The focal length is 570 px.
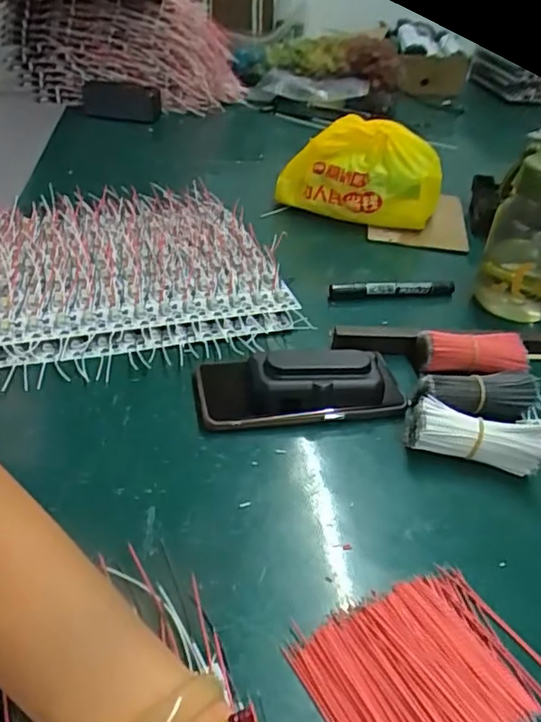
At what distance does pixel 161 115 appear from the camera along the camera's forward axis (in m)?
1.06

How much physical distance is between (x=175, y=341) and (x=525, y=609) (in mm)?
336

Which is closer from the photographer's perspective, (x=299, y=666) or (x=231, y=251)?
(x=299, y=666)

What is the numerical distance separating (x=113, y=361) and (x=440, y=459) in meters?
0.28

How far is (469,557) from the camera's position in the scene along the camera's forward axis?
0.36 meters

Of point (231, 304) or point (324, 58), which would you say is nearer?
point (231, 304)

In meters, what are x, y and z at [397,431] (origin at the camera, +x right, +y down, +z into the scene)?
(0.100, 0.055, 0.452)

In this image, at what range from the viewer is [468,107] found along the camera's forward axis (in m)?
1.13

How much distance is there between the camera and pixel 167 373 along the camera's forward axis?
47.6 cm

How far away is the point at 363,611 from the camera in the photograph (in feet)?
1.02

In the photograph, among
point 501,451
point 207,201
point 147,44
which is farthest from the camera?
point 147,44

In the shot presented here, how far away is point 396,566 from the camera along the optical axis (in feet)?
1.15

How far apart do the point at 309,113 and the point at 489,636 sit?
3.229 feet

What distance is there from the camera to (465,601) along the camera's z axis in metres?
0.33

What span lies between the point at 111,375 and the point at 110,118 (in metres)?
0.69

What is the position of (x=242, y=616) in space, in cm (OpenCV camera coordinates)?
(-1.5, 14.2, 31.9)

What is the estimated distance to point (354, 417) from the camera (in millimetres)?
449

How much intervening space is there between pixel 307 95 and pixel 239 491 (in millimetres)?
868

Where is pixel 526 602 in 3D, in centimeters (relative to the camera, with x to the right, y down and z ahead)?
(15.0, 14.1, 33.5)

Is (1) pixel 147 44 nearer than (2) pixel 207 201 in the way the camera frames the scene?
No

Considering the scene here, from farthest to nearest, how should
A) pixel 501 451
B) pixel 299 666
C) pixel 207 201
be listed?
pixel 207 201, pixel 501 451, pixel 299 666

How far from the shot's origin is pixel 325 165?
69.8cm

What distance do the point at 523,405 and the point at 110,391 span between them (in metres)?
0.33
